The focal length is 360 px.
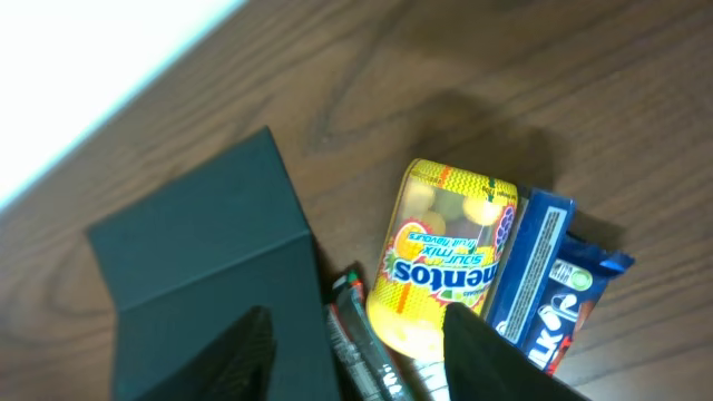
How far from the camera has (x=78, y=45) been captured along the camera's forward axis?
0.959ft

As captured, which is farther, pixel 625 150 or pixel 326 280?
pixel 326 280

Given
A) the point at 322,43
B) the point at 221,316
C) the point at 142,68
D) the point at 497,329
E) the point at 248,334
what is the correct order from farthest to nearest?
the point at 142,68 → the point at 221,316 → the point at 322,43 → the point at 497,329 → the point at 248,334

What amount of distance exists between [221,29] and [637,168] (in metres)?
0.27

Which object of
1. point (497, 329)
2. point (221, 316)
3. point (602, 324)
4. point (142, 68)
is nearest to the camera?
point (497, 329)

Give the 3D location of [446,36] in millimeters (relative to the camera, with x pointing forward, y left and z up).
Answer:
(206, -53, 93)

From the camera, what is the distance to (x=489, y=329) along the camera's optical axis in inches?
2.98

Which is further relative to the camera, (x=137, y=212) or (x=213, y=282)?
(x=137, y=212)

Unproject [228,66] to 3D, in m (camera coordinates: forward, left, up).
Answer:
(0.252, 0.087, 0.093)

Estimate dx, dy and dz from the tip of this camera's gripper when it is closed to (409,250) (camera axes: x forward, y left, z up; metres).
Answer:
(0.074, -0.026, 0.011)

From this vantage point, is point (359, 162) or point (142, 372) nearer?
point (359, 162)

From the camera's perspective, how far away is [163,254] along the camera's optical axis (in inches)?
11.24

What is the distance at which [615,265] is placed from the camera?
0.579ft

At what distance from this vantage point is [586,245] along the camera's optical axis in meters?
0.18

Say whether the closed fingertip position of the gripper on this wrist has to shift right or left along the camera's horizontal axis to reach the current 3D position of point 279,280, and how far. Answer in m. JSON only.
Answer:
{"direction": "left", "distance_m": 0.049}

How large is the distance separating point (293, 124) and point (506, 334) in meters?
0.17

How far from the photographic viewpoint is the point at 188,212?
274 mm

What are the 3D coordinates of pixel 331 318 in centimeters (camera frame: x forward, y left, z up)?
(22.6, 1.4, -7.5)

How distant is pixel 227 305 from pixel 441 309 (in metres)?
0.16

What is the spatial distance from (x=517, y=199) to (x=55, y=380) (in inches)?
17.25

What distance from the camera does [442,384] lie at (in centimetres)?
22.7

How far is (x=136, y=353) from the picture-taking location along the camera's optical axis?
280 mm

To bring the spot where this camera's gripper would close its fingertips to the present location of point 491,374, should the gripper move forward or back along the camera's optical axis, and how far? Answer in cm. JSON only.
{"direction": "back", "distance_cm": 3.2}

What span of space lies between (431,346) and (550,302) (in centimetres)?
6.9

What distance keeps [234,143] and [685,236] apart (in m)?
0.27

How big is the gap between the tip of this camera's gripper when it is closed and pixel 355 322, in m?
0.14

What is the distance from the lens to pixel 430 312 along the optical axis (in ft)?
0.54
